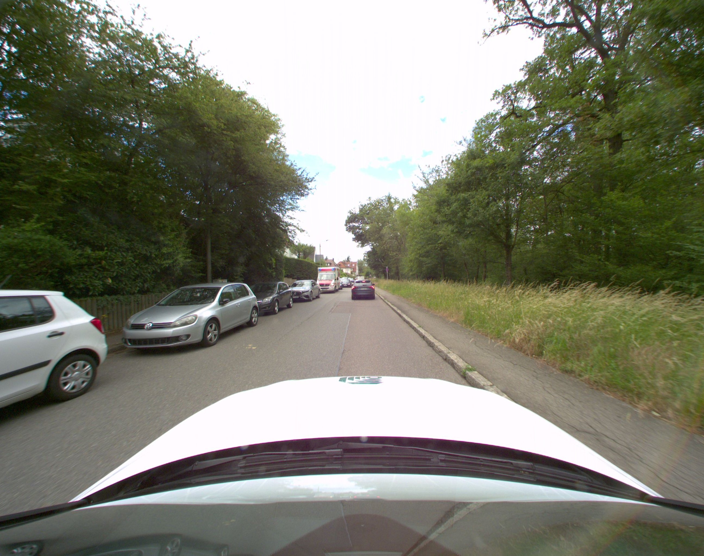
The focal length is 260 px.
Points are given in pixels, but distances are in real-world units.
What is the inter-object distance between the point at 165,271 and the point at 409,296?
502 inches

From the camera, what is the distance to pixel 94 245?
7.46m

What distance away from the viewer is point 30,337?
3.06m

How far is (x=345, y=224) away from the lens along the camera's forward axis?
59.1m

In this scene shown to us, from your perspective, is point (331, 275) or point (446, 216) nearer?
point (446, 216)

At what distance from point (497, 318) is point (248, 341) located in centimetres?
612

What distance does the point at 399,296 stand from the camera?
20438 mm

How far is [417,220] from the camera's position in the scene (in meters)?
29.5

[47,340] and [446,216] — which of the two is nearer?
[47,340]

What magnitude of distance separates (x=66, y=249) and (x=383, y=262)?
52.8 m

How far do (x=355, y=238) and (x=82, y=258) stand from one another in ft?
169

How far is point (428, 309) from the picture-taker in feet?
38.6

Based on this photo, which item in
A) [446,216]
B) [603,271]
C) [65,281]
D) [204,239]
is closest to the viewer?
[65,281]

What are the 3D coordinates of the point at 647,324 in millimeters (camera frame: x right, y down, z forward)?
(5262, 862, 4778)

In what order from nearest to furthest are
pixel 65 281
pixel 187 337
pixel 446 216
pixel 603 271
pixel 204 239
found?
pixel 187 337
pixel 65 281
pixel 603 271
pixel 204 239
pixel 446 216

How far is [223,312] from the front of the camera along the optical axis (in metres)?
6.75

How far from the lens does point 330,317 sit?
10.3 meters

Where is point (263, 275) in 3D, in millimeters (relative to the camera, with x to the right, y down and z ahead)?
(-6857, -45, 19279)

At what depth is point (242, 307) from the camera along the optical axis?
773 cm

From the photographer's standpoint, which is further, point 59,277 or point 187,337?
point 59,277

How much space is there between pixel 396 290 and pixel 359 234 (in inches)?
1352

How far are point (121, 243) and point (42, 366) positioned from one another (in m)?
5.55

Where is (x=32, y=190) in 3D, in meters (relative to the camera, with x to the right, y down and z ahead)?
(-6.70, -1.75, 5.44)
